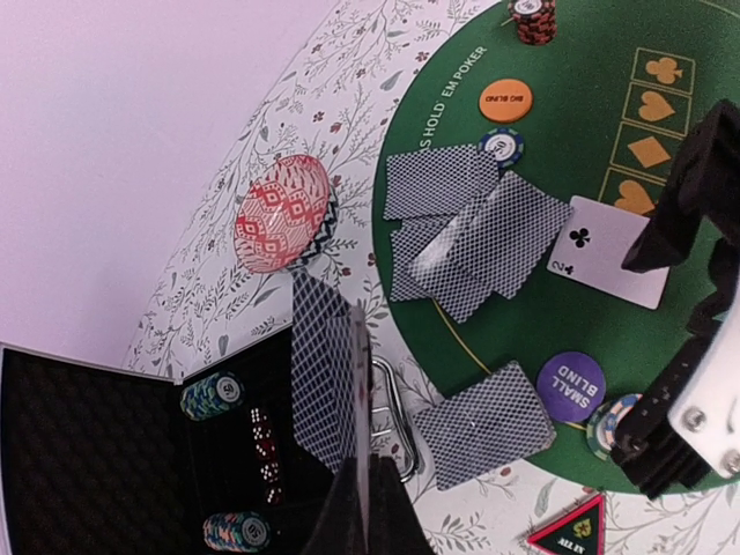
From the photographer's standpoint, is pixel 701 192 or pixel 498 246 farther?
pixel 498 246

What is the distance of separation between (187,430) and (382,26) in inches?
20.87

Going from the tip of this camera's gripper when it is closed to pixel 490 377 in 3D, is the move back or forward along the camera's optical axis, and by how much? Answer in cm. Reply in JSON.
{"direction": "forward", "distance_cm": 14.8}

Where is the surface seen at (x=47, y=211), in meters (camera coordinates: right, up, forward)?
(-0.401, 0.076, 0.380)

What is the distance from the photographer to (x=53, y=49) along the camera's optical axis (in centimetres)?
29.8

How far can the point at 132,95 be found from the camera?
0.40 meters

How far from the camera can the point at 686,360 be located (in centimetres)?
10.2

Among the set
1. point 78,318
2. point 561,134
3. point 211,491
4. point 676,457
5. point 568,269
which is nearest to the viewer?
point 676,457

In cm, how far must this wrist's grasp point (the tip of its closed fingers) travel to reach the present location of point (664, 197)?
15.7

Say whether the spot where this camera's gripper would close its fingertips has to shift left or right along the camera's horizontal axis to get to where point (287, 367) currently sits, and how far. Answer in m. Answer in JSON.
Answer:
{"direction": "left", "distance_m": 0.073}

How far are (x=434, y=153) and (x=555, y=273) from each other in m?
0.14

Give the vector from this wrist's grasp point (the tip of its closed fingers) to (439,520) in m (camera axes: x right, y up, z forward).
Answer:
(0.053, -0.131, 0.153)

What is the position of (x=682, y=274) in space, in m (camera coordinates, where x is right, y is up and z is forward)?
(0.211, -0.002, 0.205)

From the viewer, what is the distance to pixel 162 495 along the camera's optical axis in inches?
12.40

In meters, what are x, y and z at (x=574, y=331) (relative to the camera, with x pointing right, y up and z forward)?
(0.139, -0.040, 0.238)

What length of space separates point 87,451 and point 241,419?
157mm

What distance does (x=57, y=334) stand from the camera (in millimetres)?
450

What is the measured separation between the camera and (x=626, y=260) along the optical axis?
0.589ft

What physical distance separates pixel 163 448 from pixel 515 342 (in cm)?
35.6

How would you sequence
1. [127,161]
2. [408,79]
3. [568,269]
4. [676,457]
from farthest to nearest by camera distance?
[127,161], [408,79], [568,269], [676,457]

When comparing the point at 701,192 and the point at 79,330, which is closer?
the point at 701,192

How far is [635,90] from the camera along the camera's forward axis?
0.25 meters

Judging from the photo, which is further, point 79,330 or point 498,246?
point 79,330

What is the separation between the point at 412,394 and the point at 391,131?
0.25m

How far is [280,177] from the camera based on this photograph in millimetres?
381

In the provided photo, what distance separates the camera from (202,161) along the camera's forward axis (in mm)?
512

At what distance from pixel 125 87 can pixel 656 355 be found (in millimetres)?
586
